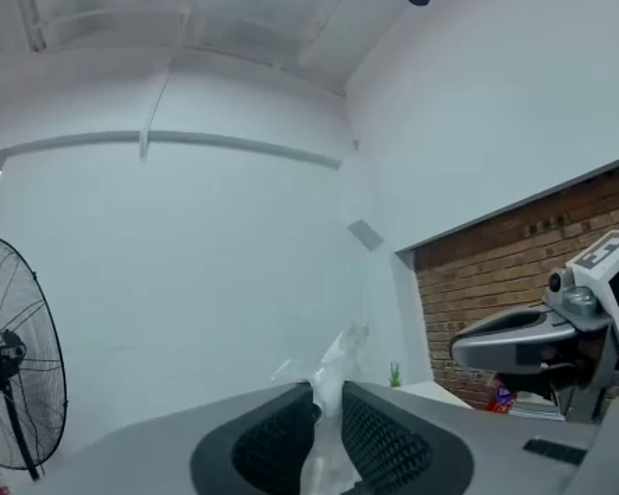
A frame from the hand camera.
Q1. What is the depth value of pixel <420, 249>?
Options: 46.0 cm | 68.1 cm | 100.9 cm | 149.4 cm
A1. 149.4 cm

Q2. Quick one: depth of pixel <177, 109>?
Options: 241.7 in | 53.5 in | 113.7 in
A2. 53.5 in

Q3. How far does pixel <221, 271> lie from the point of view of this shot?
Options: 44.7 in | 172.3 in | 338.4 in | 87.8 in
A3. 44.7 in

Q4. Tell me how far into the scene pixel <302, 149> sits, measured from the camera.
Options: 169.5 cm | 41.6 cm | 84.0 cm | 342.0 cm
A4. 169.5 cm

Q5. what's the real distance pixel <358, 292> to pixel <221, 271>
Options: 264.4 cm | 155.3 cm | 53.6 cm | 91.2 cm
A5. 91.2 cm

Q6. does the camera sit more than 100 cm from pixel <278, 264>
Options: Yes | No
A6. Yes

